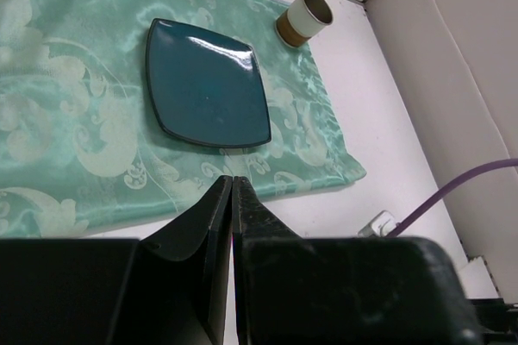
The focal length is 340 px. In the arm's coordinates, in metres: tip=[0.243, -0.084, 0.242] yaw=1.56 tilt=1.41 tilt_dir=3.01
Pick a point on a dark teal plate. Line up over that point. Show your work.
Dark teal plate: pixel (204, 78)
Going straight down, the gripper lands at: (102, 256)
Offset right in the picture ≈ 0.088 m
Offset up in the picture ≈ 0.240 m
Picture right, in the arm's axes = (cos(yaw), sin(yaw)) = (cos(1.56), sin(1.56)) = (0.011, 1.000)
Picture up, in the arm's axes = (-sin(yaw), cos(yaw)) = (-1.000, 0.011)
Move = offset right × picture right + offset up × picture up = 0.088 × (0.011, 1.000) + 0.240 × (-1.000, 0.011) = (-0.239, 0.091) m
New position = tip + move = (0.243, -0.084) + (-0.239, 0.091) = (0.004, 0.007) m
Length of the move = √((-0.239)² + 0.091²) = 0.256 m
Lined up before the move (within 0.02 m)? 0.256 ≥ 0.02, so no
